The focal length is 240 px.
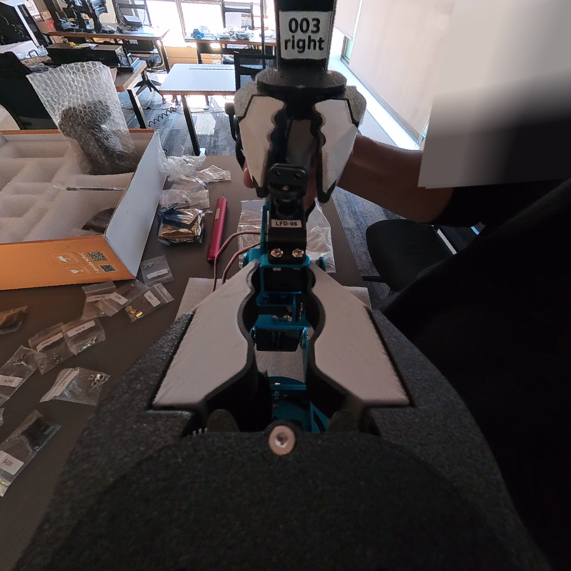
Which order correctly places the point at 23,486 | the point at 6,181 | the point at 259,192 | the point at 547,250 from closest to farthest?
the point at 259,192, the point at 547,250, the point at 23,486, the point at 6,181

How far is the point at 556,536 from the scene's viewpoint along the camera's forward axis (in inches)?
6.77

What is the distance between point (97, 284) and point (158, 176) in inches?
10.38

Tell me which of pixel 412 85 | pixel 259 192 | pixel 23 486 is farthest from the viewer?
pixel 412 85

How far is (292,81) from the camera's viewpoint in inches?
7.10

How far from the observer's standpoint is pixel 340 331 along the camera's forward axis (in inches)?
3.35

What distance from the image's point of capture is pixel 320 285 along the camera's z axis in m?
0.11

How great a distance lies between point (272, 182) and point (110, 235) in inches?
11.79

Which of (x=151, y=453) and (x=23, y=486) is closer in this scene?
(x=151, y=453)

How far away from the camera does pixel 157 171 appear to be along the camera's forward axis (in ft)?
1.60

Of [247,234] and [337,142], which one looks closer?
[337,142]

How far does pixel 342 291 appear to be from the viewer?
106 mm

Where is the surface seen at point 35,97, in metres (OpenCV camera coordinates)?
(-1.614, -1.215, 1.545)

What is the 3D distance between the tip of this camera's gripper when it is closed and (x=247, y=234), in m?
0.30

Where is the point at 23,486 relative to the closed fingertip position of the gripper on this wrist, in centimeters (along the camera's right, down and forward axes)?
(-24.8, 20.4, 7.4)

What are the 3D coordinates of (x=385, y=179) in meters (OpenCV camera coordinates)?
(0.132, -0.140, 0.316)

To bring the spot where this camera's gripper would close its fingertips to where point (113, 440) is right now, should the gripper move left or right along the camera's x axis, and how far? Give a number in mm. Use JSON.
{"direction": "left", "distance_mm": 39}

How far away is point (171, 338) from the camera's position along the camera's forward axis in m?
0.08

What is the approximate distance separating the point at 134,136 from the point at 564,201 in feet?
2.16

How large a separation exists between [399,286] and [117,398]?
50.32 inches

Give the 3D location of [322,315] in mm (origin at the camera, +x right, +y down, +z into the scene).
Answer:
(14, 12, 94)

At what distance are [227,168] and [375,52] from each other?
3541mm

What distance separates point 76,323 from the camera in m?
0.33

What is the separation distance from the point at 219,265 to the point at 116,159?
12.15 inches

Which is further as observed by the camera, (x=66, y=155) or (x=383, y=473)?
(x=66, y=155)

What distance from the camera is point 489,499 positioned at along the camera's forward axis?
1.84 inches

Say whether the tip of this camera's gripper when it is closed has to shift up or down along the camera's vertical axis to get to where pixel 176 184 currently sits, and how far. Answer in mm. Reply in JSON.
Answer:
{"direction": "up", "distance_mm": 201}
